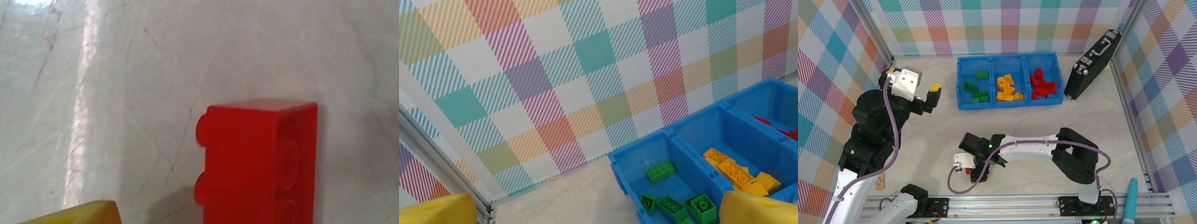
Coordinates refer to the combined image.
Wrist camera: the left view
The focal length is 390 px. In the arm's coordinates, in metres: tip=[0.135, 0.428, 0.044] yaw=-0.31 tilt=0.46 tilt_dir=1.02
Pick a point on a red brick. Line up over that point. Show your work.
Red brick: pixel (255, 207)
Where the gripper would land: (262, 221)
Error right in the picture ≈ -0.002 m
Error up in the picture ≈ 0.004 m
Picture right, in the arm's axes = (cos(yaw), sin(yaw)) = (cos(-0.31), sin(-0.31)) = (0.952, -0.305)
Picture up, in the arm's axes = (-sin(yaw), cos(yaw)) = (0.305, 0.952)
Move = error right × picture right + error up × picture up = -0.002 × (0.952, -0.305) + 0.004 × (0.305, 0.952) = (-0.001, 0.004) m
Target = tip + move = (0.135, 0.428) + (-0.001, 0.004) = (0.134, 0.432) m
Distance to move = √((-0.001)² + 0.004²) = 0.004 m
Lined up already (within 0.02 m)? 0.004 < 0.02, so yes
